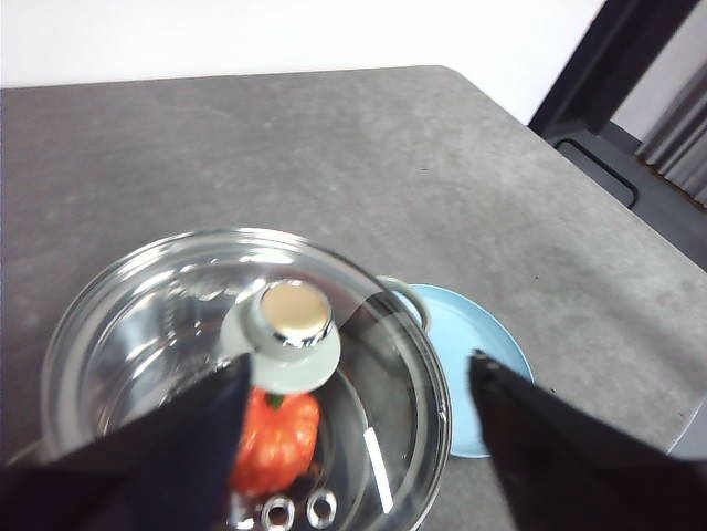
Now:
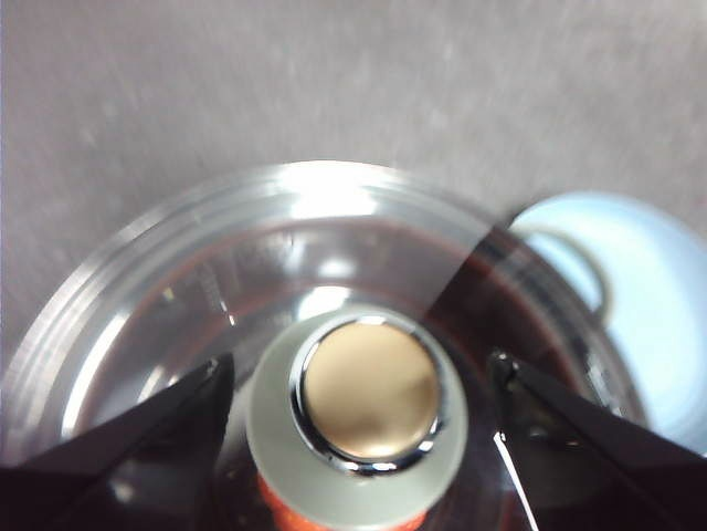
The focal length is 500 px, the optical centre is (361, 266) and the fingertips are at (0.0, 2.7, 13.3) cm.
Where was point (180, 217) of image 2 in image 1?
[166, 246]
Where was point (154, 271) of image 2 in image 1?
[144, 279]
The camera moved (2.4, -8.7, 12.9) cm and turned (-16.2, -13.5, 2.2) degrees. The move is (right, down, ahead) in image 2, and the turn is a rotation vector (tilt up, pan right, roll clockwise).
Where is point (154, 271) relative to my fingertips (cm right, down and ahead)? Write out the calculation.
In image 1: (144, 279)
Lens distortion: small
Corrected for the turn = (144, 279) rotated by (16.2, 13.5, -2.2) degrees = (267, 144)
Parallax in y = 144 - 271 = -127 px
Pixels from centre = 144 - 266 = -122 px
Depth = (focal length * move down - pixels from centre * move ahead) / parallax = (500 * (-8.7) - (-122) * 12.9) / (-127) = (-4350 - (-1573.8)) / (-127) = -2776.2 / (-127) = 21.9 cm
Right of the camera = (x - centre x) * depth / focal length = (154 - 361) * 21.9 / 500 = -9.1 cm
Down from the camera = (y - centre y) * depth / focal length = (271 - 266) * 21.9 / 500 = 0.2 cm
From the fingertips = (right, down, depth) - fingertips = (-9.1, 0.2, 21.9) - (0.0, 2.7, 13.3) = (-9.1, -2.5, 8.6) cm
Between the fingers? no
